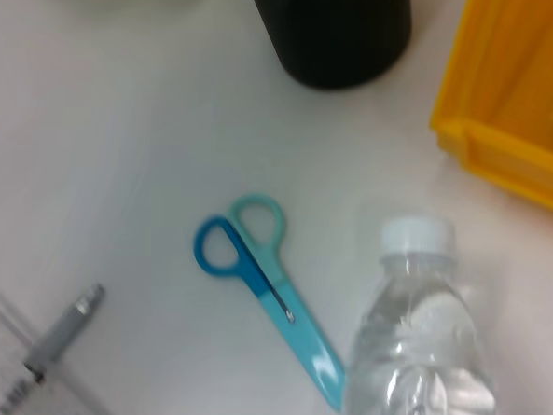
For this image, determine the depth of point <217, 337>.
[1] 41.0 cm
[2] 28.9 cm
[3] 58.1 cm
2
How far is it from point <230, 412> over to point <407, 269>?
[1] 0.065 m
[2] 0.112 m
2
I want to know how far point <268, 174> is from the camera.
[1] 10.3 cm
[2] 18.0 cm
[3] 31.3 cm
3
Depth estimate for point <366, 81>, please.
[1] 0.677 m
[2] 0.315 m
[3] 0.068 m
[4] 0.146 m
2
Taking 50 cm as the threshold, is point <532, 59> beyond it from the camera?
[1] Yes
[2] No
2
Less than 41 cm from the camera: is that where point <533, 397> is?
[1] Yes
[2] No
1
